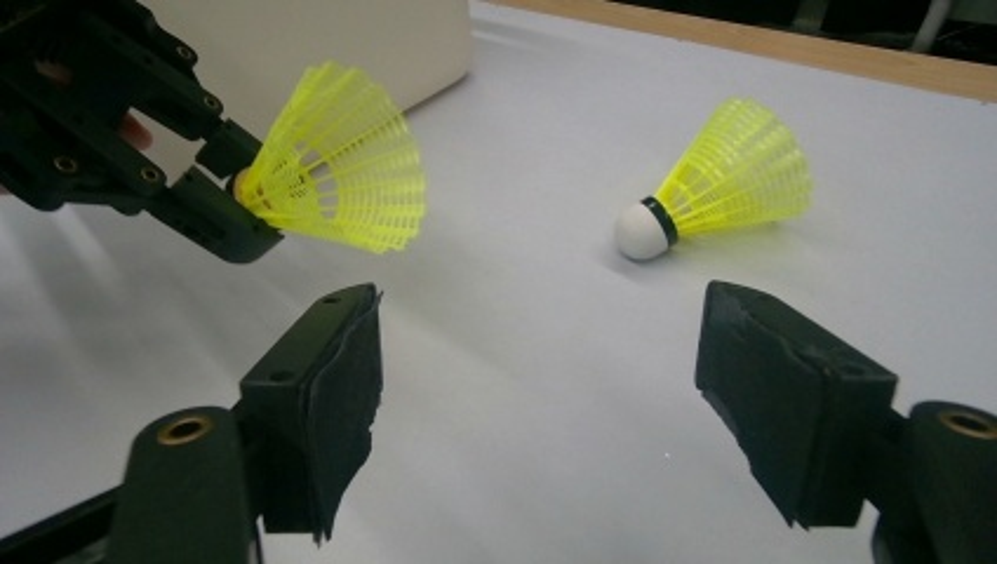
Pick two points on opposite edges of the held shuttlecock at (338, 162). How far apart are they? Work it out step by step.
True span ≈ 6.2 cm
Opposite edges: (276, 121), (421, 216)
Span in pixels = sqrt((421 - 276)^2 + (216 - 121)^2) = 173 px
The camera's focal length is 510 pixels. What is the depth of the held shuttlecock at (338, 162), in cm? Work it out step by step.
Distance from the camera = focal length * true span / span in pixels = 510 * 6.2 / 173 = 18.3 cm
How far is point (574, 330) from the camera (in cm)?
22.7
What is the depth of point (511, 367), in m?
0.217
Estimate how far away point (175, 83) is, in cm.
18.9
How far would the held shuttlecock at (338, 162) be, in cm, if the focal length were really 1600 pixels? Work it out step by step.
Distance from the camera = focal length * true span / span in pixels = 1600 * 6.2 / 173 = 57.3 cm
